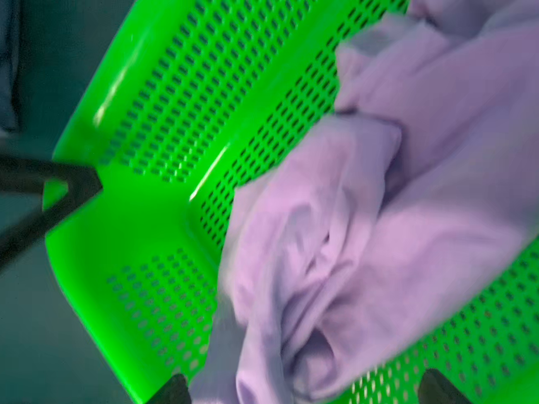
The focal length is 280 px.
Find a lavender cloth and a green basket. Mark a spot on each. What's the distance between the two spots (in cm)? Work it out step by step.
Lavender cloth: at (494, 102), depth ≈ 15.1 cm
Green basket: at (212, 87), depth ≈ 20.0 cm
Offset in the image plane ≈ 17.1 cm
Depth offset = 20.0 - 15.1 = 4.9 cm
Distance = sqrt(offset in the image plane^2 + depth offset^2) = sqrt(17.1^2 + 4.9^2) = 17.8 cm
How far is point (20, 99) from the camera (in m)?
0.32
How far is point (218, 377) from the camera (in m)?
0.17
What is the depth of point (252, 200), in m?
0.22
